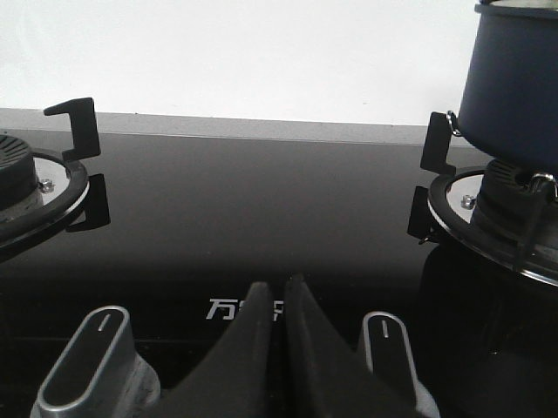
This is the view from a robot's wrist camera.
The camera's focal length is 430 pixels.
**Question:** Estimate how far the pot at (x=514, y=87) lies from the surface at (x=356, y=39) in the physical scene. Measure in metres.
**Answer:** Approximately 0.298 m

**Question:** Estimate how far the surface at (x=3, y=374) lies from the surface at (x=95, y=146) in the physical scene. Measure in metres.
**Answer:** Approximately 0.221 m

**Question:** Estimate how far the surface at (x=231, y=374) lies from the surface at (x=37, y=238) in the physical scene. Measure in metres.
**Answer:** Approximately 0.260 m

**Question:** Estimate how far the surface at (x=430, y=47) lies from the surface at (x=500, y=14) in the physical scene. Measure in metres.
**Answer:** Approximately 0.286 m

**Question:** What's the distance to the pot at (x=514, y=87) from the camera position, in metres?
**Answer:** Approximately 0.243 m

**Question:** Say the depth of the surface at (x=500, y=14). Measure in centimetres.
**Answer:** Approximately 24.4 cm

